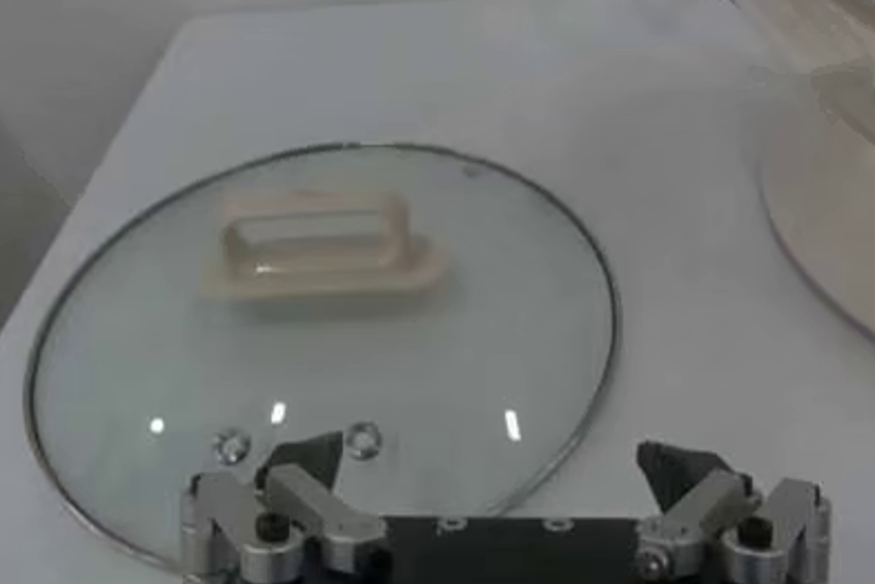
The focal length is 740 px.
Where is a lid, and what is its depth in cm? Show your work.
Position in the image: (364, 293)
Edge pixels: (27, 394), (615, 294)
Span in pixels = sqrt((615 - 27)^2 + (394 - 294)^2) = 596 px
True span ≈ 26.9 cm
Distance = focal length * true span / span in pixels = 740 * 26.9 / 596 = 33.4 cm
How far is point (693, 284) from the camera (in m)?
0.355
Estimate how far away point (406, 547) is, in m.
0.152
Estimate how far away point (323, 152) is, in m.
0.445
